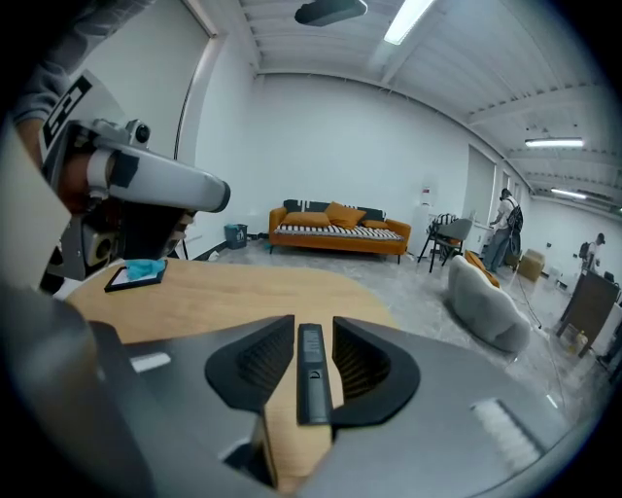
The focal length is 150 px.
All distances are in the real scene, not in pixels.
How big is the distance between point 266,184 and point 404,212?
7.418ft

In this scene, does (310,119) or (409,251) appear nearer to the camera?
(310,119)

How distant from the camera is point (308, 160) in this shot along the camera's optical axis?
195.4cm

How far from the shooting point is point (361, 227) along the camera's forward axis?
2.009 m

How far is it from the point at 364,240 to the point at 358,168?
3.775 feet

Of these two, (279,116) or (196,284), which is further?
(279,116)

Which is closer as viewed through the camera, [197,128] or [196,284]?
[196,284]

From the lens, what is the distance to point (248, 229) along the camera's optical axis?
2185 mm

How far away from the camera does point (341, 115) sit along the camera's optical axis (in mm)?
1731

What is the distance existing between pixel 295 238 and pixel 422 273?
5.356 ft

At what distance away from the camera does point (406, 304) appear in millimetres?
1023

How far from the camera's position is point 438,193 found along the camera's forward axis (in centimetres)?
206.6

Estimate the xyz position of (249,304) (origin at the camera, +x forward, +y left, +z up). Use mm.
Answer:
(314, 151, -141)

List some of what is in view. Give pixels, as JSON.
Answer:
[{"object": "remote", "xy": [311, 375]}]

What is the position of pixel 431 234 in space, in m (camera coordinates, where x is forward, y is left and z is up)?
(1.672, -1.618, 0.140)

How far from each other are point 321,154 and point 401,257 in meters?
1.985

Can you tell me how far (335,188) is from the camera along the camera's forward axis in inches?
82.09

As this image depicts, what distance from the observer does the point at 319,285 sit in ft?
1.395
